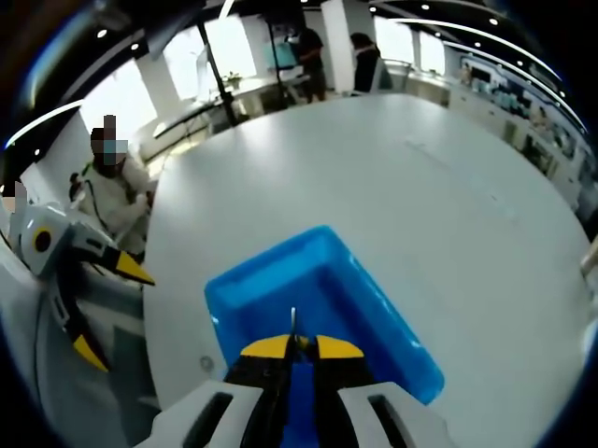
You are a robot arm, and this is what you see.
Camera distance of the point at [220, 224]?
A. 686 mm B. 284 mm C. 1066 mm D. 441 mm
B. 284 mm
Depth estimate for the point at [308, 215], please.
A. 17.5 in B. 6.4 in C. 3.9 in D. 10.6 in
D. 10.6 in
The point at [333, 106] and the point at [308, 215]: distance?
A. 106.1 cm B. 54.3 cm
B. 54.3 cm
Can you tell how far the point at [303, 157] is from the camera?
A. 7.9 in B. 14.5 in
B. 14.5 in
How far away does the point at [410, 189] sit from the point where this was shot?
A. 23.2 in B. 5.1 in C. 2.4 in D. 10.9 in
D. 10.9 in
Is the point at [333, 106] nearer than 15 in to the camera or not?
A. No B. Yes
A. No
